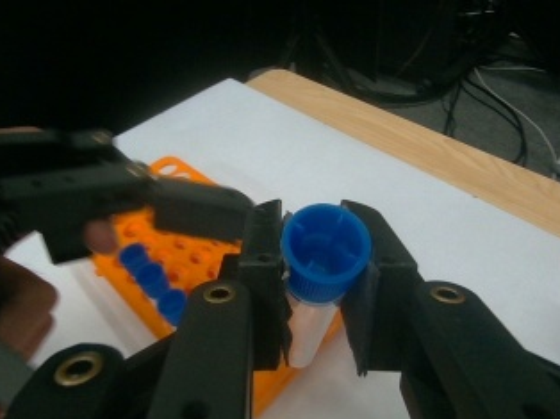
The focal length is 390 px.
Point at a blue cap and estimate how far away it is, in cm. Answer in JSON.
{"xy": [327, 245], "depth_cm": 8.8}
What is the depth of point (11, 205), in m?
0.13
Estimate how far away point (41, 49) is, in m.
0.86
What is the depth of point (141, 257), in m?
0.22
